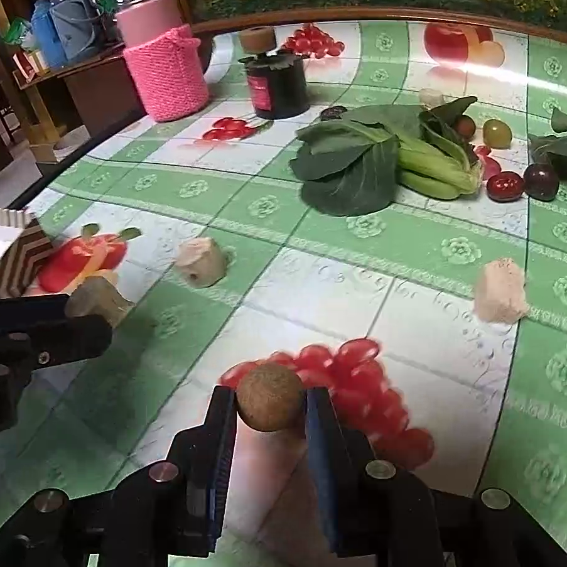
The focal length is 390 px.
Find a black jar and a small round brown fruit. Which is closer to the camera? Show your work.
Black jar: at (275, 83), depth ≈ 31.6 cm
Small round brown fruit: at (270, 397), depth ≈ 11.3 cm
Comparison: 11.3 < 31.6
Closer: small round brown fruit
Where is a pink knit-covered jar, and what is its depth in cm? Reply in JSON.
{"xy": [167, 67], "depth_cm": 34.9}
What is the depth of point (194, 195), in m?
0.28
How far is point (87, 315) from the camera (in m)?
0.15
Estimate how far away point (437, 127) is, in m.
0.23
